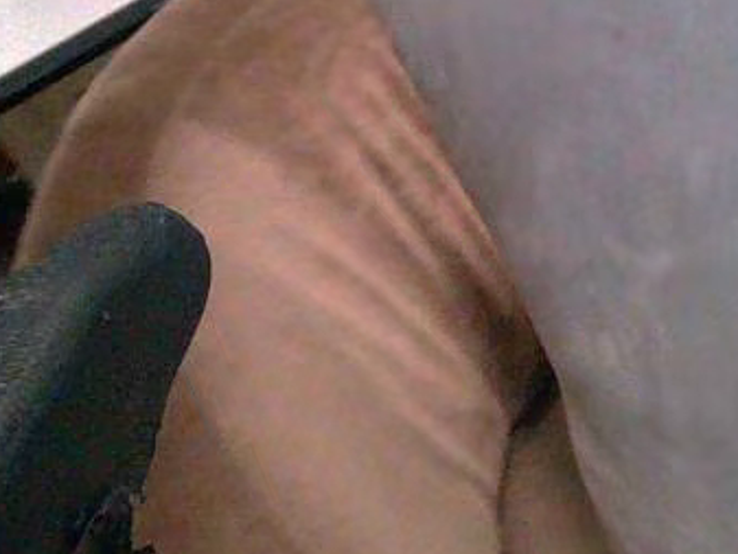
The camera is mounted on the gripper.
I need to know: is point x=506, y=84 over 17 inches from the camera? Answer: Nope.
I'd like the distance from the camera to point x=526, y=513. Answer in a sentence. Answer: It's about 23.7 inches away.
What's the as-the-crow-flies distance from point x=206, y=390 to point x=250, y=445? Tell me briefly. Answer: approx 1.3 inches
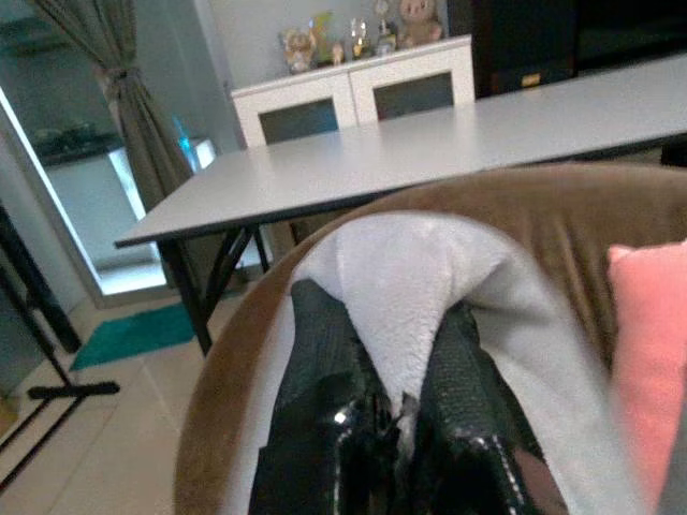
I need to know: is point x=186, y=439 over 40 inches from the camera? Answer: Nope.
I'd like the distance from the camera to point x=256, y=308. Answer in a sentence. Answer: It's about 20.6 inches away.
What's the as-the-crow-flies distance from point x=158, y=116 to point x=400, y=343? Tell me briefly. Answer: approx 63.3 inches
